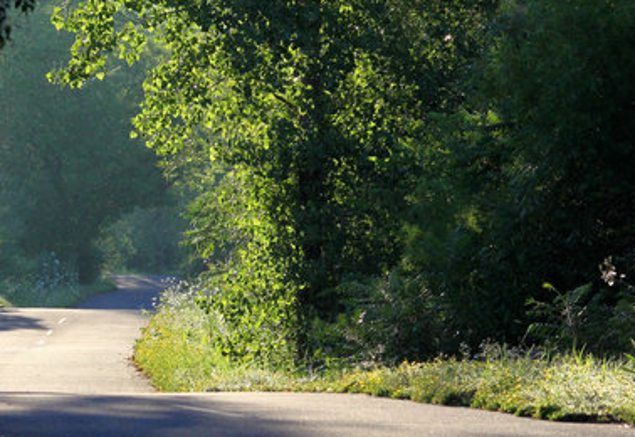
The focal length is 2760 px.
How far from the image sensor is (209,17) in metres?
49.6

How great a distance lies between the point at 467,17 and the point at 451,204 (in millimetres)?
8845

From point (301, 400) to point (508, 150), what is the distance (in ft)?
35.9

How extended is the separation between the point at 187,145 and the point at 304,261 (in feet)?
43.0

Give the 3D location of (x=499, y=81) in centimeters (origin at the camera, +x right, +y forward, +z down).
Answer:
(287, 4370, -216)

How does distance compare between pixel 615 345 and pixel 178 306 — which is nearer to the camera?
pixel 615 345

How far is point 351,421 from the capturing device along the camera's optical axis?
28.1 metres

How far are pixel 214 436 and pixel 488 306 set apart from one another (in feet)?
63.3

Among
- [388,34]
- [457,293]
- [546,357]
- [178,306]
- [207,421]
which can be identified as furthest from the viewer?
[178,306]

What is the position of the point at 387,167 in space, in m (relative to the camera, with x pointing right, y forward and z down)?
(1.30, 51.79, -0.96)

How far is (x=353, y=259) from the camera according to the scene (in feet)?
177

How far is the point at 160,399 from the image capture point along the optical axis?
35955 mm

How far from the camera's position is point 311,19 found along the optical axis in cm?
4973

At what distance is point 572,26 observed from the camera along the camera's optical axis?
42.0 m

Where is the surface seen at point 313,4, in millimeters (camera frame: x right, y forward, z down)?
(-78, 50770, -3931)

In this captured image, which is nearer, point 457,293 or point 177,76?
point 457,293

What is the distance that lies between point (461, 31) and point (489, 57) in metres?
7.76

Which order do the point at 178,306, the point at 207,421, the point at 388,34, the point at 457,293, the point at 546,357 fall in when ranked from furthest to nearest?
the point at 178,306
the point at 388,34
the point at 457,293
the point at 546,357
the point at 207,421

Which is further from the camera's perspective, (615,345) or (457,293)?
(457,293)

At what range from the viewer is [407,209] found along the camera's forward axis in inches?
2008

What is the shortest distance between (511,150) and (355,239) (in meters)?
9.52

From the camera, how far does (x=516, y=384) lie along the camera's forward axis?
3347 centimetres

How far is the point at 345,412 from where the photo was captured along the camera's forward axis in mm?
30493
